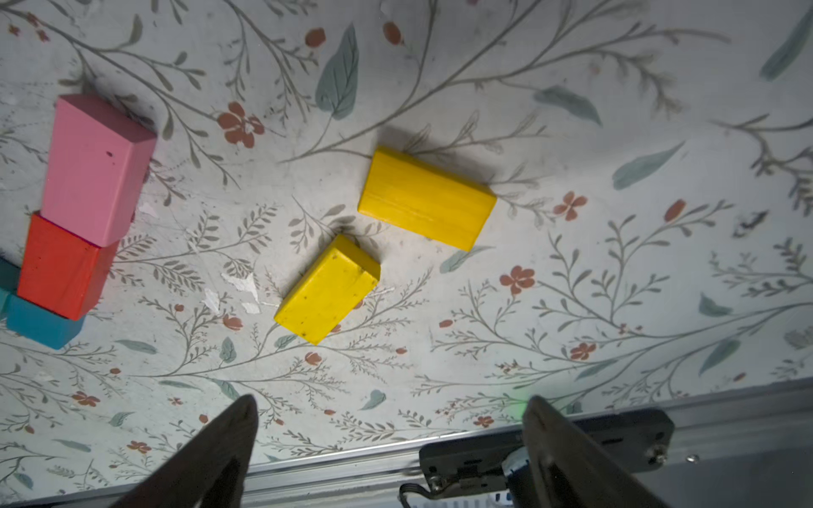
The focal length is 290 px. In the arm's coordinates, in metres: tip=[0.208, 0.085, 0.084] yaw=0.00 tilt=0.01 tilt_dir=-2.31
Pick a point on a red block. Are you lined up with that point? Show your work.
Red block: pixel (66, 267)
Going straight down, the gripper lands at: (396, 274)
Error right in the picture ≈ -0.173 m
Error up in the picture ≈ 0.011 m
Picture right, in the arm's axes = (cos(yaw), sin(yaw)) = (cos(0.00), sin(0.00)) = (1.000, 0.000)
Picture up, in the arm's axes = (-sin(yaw), cos(yaw)) = (0.000, 1.000)
Move = error right × picture right + error up × picture up = -0.173 × (1.000, 0.000) + 0.011 × (0.000, 1.000) = (-0.173, 0.011) m
Target = tip + move = (0.208, 0.085) + (-0.173, 0.011) = (0.035, 0.096) m
Distance to move = √((-0.173)² + 0.011²) = 0.173 m
Lined up (within 0.02 m)? 0.173 ≥ 0.02, so no
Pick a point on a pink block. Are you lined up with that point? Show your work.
Pink block: pixel (100, 154)
Going straight down, the gripper lands at: (396, 274)
Error right in the picture ≈ -0.128 m
Error up in the picture ≈ 0.065 m
Picture right, in the arm's axes = (cos(yaw), sin(yaw)) = (cos(0.00), sin(0.00)) = (1.000, 0.000)
Picture up, in the arm's axes = (-sin(yaw), cos(yaw)) = (0.000, 1.000)
Move = error right × picture right + error up × picture up = -0.128 × (1.000, 0.000) + 0.065 × (0.000, 1.000) = (-0.128, 0.065) m
Target = tip + move = (0.208, 0.085) + (-0.128, 0.065) = (0.080, 0.150) m
Distance to move = √((-0.128)² + 0.065²) = 0.144 m
Lined up (within 0.02 m)? 0.144 ≥ 0.02, so no
